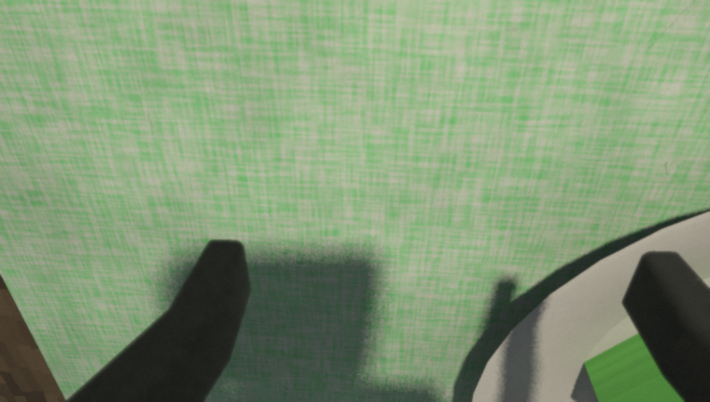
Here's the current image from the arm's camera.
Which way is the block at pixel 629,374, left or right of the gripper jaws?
right

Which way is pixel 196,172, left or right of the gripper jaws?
left

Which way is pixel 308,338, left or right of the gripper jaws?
left

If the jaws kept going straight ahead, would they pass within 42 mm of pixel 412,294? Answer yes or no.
no

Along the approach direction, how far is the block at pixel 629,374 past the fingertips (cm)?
4.5 cm

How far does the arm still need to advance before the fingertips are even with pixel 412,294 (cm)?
6.6 cm

